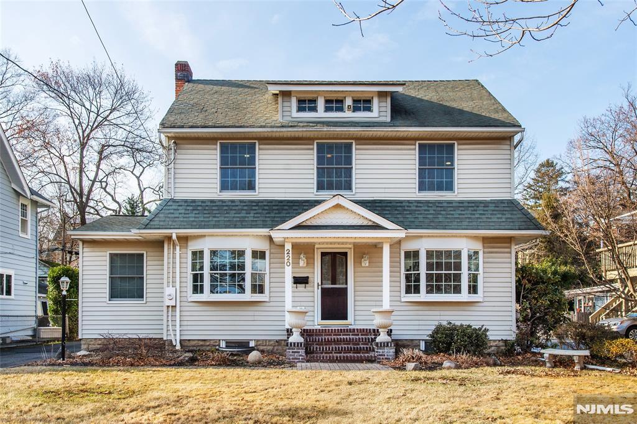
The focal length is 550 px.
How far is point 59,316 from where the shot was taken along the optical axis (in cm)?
2212

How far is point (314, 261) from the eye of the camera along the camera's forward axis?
14.5 meters

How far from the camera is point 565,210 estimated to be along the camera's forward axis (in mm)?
15031

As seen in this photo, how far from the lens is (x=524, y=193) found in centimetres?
3900

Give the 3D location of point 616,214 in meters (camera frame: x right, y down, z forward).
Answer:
(10.20, 0.10, 18.81)

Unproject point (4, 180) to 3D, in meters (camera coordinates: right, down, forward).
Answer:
(-11.22, -1.12, 19.62)

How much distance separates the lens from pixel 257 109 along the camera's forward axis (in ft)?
52.5

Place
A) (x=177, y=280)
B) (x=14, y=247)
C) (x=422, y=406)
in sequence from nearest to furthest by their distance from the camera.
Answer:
1. (x=422, y=406)
2. (x=177, y=280)
3. (x=14, y=247)

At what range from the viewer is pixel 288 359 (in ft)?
41.5

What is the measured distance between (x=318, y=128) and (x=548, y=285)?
7.48 meters

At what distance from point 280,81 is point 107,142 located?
16821 millimetres

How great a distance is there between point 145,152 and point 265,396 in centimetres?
2352

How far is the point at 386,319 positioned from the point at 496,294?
3292mm

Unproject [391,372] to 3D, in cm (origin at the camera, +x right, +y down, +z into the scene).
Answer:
(145, 317, 1090)

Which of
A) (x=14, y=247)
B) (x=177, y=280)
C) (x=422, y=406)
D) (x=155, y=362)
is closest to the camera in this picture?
(x=422, y=406)

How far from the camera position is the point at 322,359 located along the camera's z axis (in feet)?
42.6

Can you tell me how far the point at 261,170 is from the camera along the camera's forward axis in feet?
49.2

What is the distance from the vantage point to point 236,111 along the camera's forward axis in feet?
52.0

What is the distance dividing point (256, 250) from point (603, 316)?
16.6m

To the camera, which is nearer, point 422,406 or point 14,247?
point 422,406

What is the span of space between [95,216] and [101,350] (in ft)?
59.2

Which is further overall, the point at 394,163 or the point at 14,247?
the point at 14,247

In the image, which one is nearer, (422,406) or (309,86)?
(422,406)
